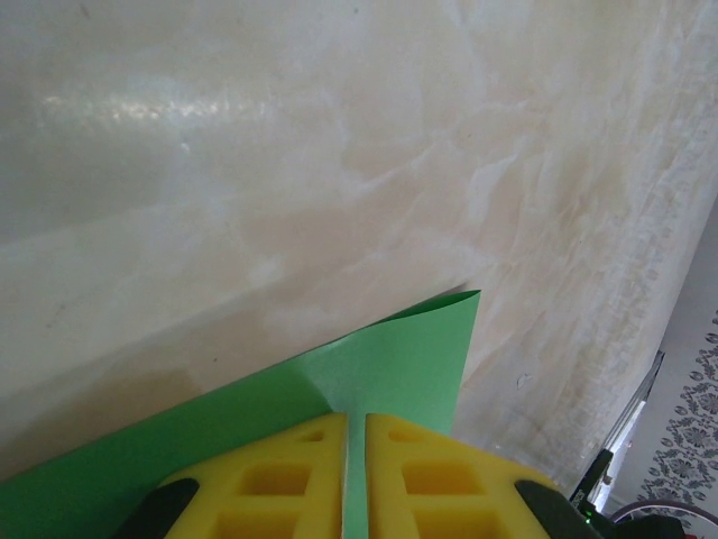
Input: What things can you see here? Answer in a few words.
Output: Yellow gripper fingers, folded green paper, marbled surface, patterned fabric or floor
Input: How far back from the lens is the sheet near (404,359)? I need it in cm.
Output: 10.2
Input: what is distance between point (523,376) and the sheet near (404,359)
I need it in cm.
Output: 9.5
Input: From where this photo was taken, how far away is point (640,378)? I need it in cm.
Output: 49.0
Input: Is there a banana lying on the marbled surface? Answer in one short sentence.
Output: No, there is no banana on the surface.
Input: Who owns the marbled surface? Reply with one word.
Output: Unknown
